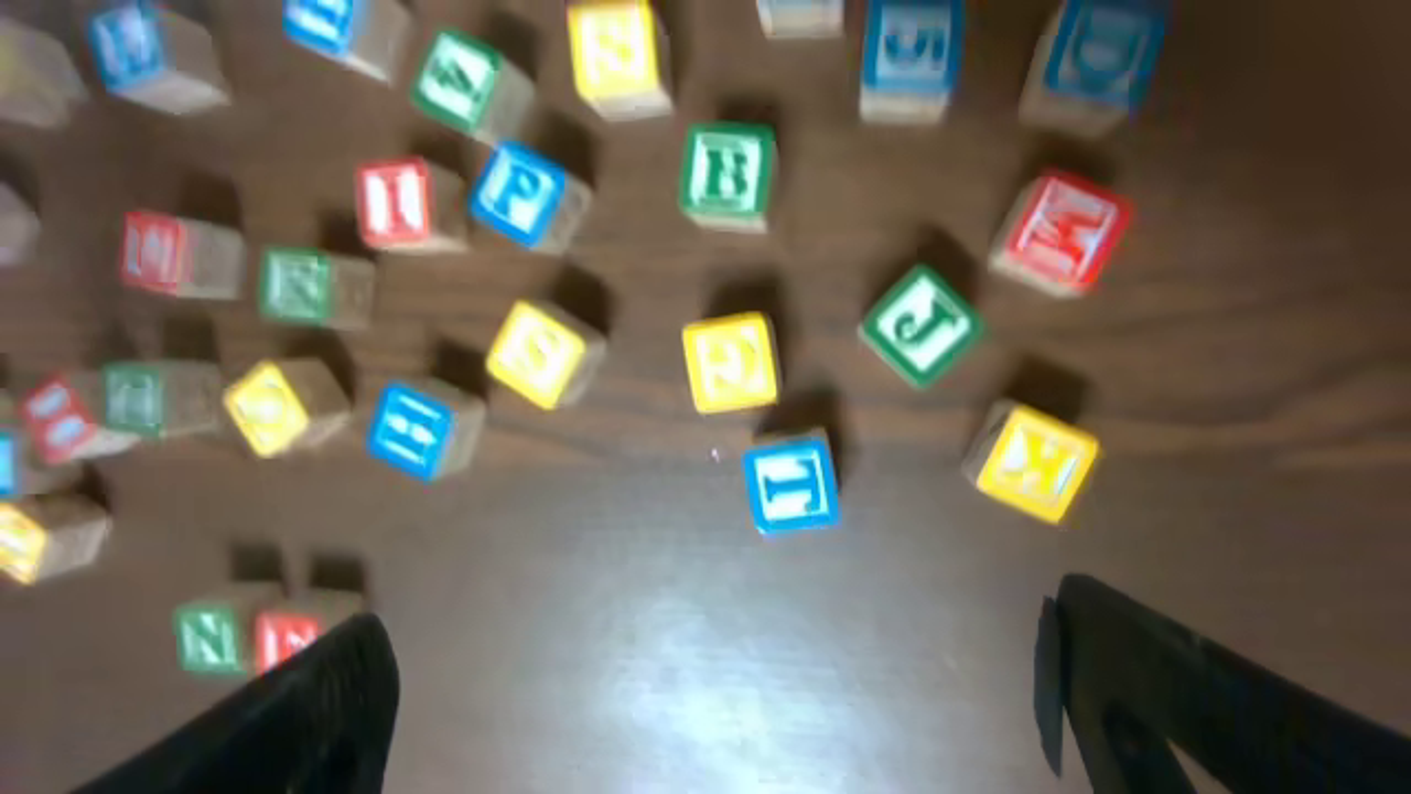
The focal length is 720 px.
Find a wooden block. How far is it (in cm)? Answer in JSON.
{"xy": [1030, 459], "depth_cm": 23.8}
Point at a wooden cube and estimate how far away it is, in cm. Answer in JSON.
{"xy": [287, 404], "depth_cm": 29.1}
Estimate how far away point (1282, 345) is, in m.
0.25
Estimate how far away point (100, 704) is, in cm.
36.1
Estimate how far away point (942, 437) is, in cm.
27.2
